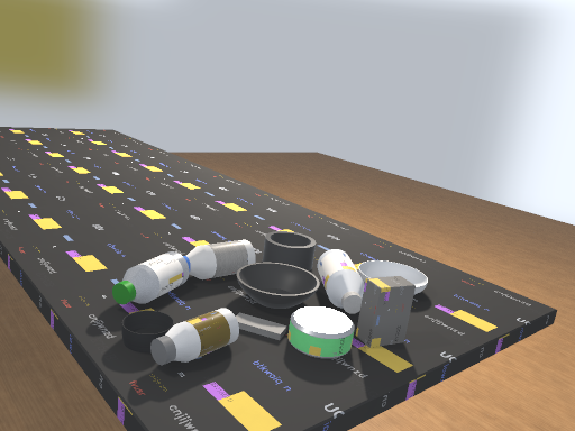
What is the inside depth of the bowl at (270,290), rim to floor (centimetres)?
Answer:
3
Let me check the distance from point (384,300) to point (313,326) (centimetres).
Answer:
10
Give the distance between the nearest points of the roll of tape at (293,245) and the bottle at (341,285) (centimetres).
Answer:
3
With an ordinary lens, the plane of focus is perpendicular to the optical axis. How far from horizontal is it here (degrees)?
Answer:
75
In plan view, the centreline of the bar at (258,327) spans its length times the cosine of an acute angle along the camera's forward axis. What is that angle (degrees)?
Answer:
72
